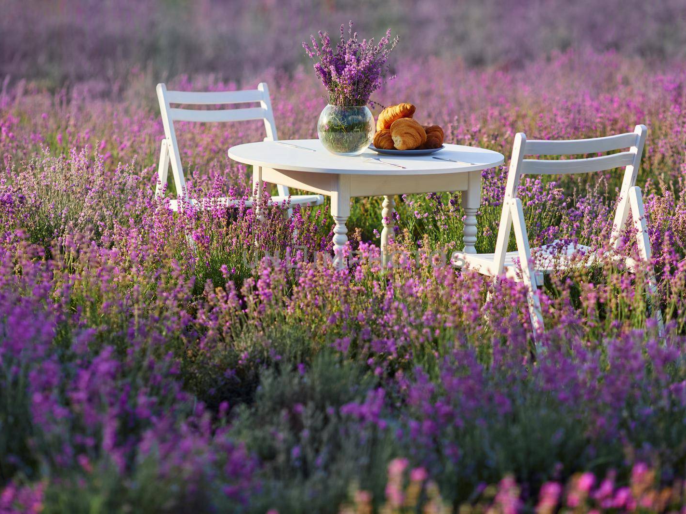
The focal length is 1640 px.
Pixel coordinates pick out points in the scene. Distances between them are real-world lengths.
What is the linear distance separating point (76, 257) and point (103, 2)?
20176mm

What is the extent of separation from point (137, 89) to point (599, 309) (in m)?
10.9

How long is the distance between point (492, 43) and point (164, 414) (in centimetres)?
2346

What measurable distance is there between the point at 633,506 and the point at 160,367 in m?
1.96

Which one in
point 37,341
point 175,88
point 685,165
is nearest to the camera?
point 37,341

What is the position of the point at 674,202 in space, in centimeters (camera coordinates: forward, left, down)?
(992, -201, -33)

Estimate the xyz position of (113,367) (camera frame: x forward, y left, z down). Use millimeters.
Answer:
(3933, 550, 266)

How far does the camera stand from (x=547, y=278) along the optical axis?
765 centimetres

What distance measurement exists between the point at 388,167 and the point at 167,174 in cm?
282

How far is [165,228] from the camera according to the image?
24.5 ft

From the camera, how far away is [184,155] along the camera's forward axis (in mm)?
11694

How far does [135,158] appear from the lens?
10437 mm

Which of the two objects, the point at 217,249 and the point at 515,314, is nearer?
the point at 515,314

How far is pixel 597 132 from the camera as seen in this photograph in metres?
12.0

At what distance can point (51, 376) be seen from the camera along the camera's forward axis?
4.04 meters

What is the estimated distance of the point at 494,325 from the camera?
18.5 feet

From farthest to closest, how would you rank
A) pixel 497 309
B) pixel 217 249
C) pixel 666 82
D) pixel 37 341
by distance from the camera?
pixel 666 82 → pixel 217 249 → pixel 497 309 → pixel 37 341

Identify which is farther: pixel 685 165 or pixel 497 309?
pixel 685 165

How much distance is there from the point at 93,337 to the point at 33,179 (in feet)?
12.1

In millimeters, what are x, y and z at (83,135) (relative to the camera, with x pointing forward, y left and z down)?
(11307, 1790, -840)

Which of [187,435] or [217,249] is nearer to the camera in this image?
[187,435]

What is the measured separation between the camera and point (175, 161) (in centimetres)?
888

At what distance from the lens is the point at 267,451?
172 inches
